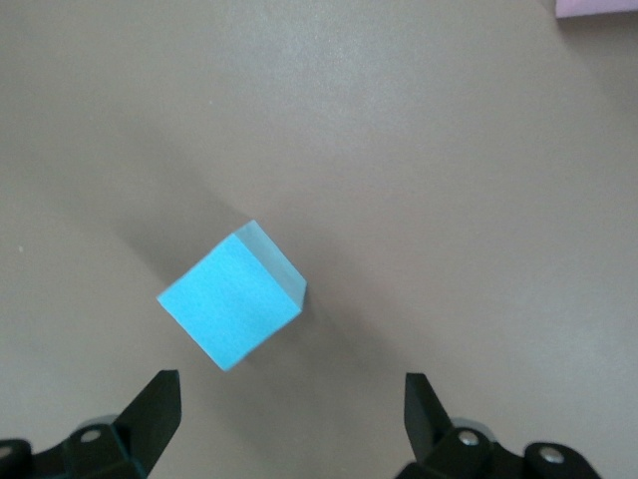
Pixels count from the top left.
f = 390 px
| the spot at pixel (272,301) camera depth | 0.22 m |
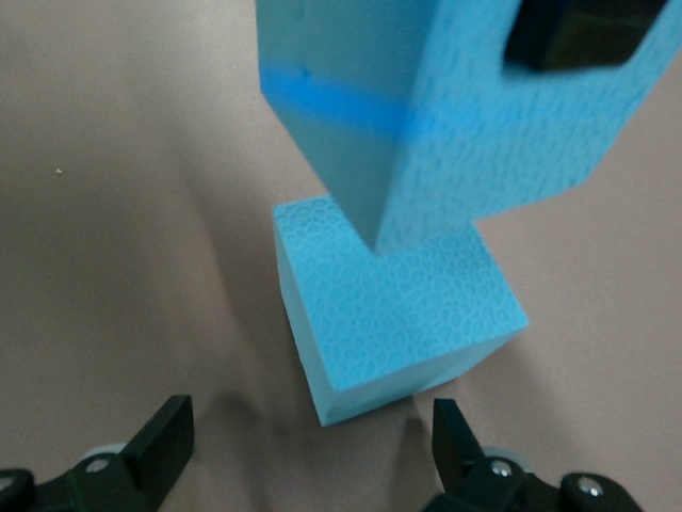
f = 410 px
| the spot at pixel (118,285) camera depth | 0.17 m |
